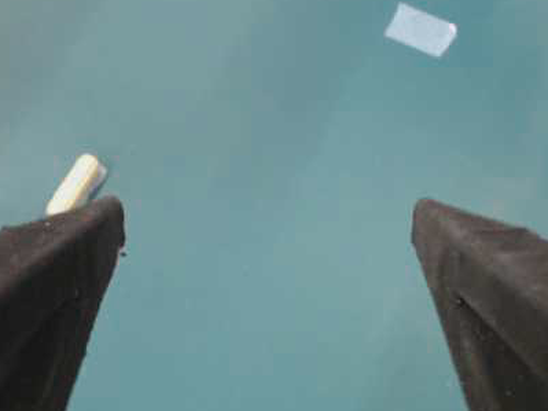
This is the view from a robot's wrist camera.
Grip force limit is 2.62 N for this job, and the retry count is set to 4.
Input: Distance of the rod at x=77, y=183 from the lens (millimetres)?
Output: 306mm
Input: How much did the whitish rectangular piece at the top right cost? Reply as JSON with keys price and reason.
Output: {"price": null, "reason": "can't tell the cost from a photo"}
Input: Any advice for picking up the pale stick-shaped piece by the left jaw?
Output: Shift the gripper left so the piece sits between the jaws, then close gently across its narrow side.
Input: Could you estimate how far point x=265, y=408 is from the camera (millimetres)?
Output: 307mm
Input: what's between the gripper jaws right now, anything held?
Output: Nothing, the jaws are open.
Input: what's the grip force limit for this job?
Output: 2.62 N
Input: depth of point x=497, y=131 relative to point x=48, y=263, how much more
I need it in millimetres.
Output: 255mm
